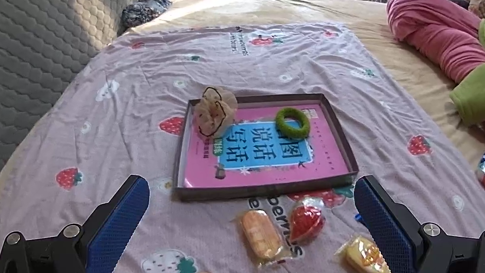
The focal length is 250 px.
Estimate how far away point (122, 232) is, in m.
0.080
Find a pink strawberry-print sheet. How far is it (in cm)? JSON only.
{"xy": [114, 125], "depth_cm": 49.4}
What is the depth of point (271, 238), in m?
0.289
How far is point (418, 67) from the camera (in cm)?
73.1
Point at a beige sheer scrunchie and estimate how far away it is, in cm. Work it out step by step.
Position in the image: (216, 108)
Edge pixels: (201, 135), (228, 90)
Span in pixels = √((228 - 201)² + (135 - 90)²) = 52 px
Actual span ≈ 10.5 cm
Distance = focal length · actual span / span in pixels = 250 · 10.5 / 52 = 50.5 cm
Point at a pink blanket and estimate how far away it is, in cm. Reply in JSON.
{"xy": [424, 20], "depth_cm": 73.8}
